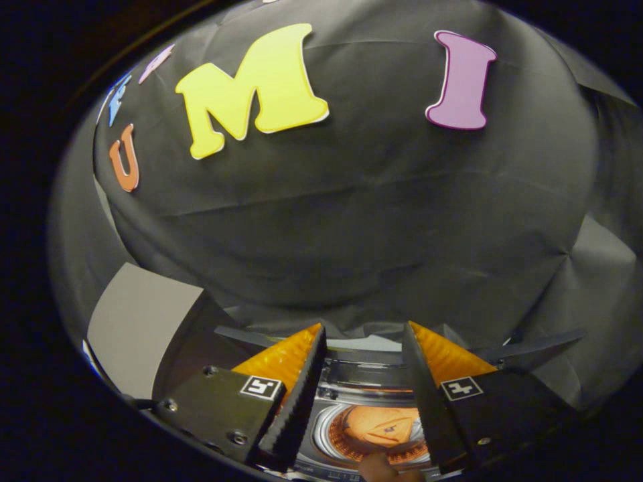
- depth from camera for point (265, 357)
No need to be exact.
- About 10 cm
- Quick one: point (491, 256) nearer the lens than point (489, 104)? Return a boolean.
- False
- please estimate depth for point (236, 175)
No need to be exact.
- About 46 cm
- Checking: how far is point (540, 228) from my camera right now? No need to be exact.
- About 31 cm
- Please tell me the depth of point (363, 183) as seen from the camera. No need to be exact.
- About 43 cm
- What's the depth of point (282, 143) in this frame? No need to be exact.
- About 38 cm
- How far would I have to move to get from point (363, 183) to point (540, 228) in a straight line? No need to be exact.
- About 45 cm
